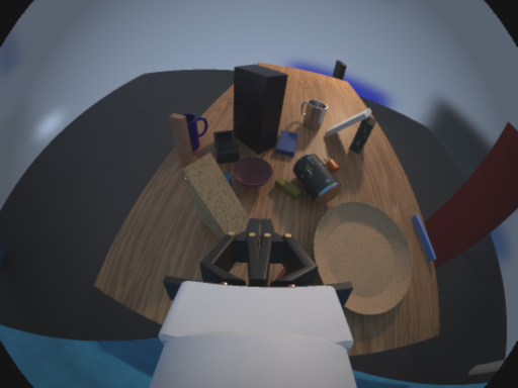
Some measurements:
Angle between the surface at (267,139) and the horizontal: 90°
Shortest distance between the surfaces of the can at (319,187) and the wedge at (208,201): 14 cm
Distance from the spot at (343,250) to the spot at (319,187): 14 cm
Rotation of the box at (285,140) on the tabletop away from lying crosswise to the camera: 76°
